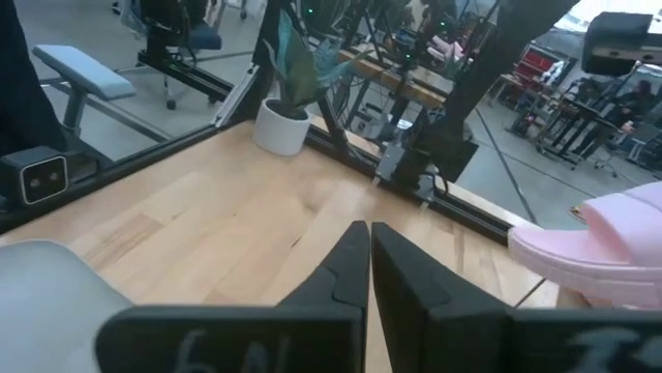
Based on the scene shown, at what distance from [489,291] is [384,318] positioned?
521mm

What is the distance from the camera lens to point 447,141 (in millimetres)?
606

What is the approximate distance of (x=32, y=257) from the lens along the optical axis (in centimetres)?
27.0

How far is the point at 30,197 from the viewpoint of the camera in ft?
1.06

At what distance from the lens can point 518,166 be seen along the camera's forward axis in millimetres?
4249

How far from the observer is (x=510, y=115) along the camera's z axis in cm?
505.7

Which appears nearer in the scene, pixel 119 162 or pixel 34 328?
pixel 34 328

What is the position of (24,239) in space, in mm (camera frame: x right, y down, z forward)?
(-287, 51, 311)

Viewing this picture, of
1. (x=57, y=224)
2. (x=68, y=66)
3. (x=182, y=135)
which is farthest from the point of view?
(x=68, y=66)

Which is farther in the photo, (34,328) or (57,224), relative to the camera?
(57,224)

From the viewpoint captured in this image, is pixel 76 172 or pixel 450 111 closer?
pixel 76 172

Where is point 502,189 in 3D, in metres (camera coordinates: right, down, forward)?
(1.757, 0.033, 3.367)

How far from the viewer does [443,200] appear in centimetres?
70.3

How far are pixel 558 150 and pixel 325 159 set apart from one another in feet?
17.58

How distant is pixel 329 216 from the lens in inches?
20.78

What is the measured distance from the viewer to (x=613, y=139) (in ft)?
14.70

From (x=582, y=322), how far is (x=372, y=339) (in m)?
0.37

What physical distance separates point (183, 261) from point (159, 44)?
1.845ft

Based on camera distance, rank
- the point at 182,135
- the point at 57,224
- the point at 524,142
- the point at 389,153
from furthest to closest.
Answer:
the point at 524,142 → the point at 389,153 → the point at 182,135 → the point at 57,224

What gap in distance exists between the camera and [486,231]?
2.209ft

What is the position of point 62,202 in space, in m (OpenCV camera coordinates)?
(-0.287, 0.018, 0.356)

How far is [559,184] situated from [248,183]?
482.0 cm

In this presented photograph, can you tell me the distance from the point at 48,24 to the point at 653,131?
6.72m
